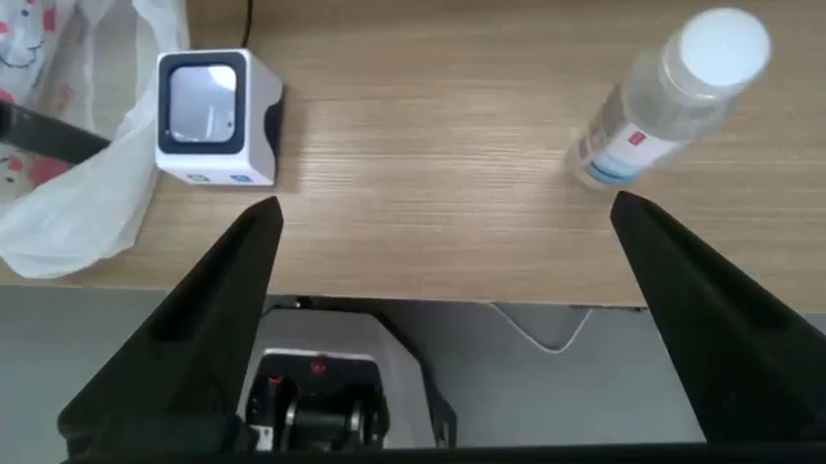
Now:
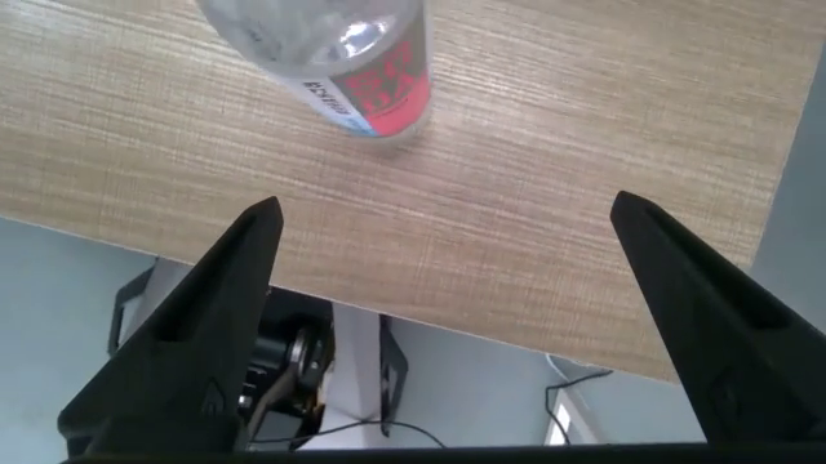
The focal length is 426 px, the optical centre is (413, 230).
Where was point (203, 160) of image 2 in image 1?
[487, 229]
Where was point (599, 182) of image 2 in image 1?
[761, 182]
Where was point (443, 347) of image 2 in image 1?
[580, 396]
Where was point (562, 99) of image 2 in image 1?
[717, 137]
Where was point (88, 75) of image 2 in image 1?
[402, 194]
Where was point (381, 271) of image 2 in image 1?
[627, 276]
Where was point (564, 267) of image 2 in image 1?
[757, 245]
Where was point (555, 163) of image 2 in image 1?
[726, 177]
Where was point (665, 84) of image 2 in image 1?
[785, 111]
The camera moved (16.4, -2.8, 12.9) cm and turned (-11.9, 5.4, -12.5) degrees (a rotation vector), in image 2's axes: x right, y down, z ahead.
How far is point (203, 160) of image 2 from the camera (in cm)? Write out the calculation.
In image 1: (487, 229)
Lens distortion: small
With the camera's turn undone = (487, 229) rotated by (11.9, -5.4, 12.5) degrees = (456, 152)
Disparity in x = 456 - 203 = 253 px
Pixels from centre = 456 - 413 = 43 px
Depth = (focal length · move right - pixels from centre · move ahead) / disparity = (426 · 16.4 - 43 · 12.9) / 253 = (6986.4 - 554.7) / 253 = 6431.7 / 253 = 25.4 cm
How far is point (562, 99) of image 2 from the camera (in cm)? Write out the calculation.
In image 1: (717, 137)
Lens distortion: small
With the camera's turn undone = (717, 137) rotated by (11.9, -5.4, 12.5) degrees = (695, 114)
Disparity in x = 695 - 562 = 133 px
Pixels from centre = 695 - 413 = 282 px
Depth = (focal length · move right - pixels from centre · move ahead) / disparity = (426 · 16.4 - 282 · 12.9) / 133 = (6986.4 - 3637.8) / 133 = 3348.6 / 133 = 25.2 cm
